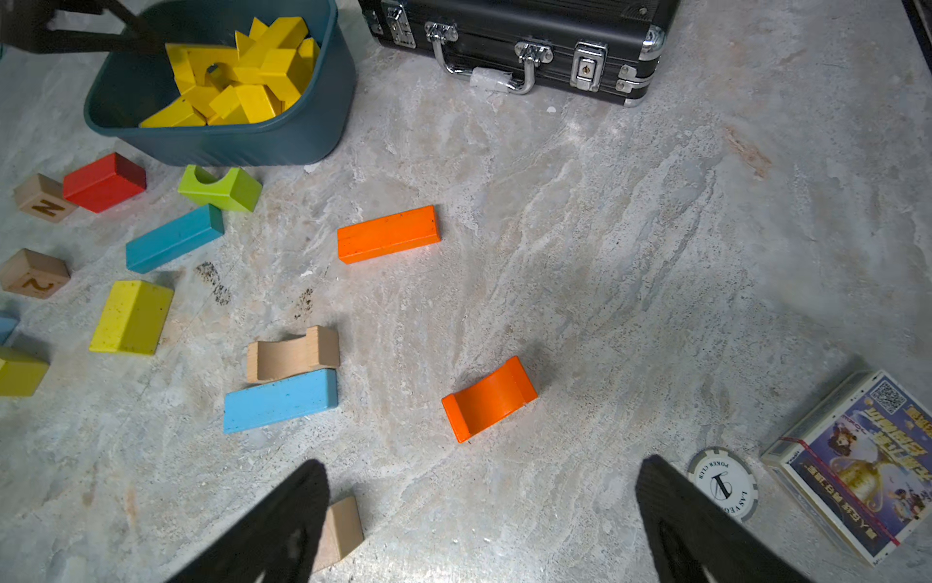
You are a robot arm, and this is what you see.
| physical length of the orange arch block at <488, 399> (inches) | 2 |
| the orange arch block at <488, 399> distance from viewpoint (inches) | 9 |
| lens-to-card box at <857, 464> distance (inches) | 8 |
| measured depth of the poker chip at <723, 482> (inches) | 8 |
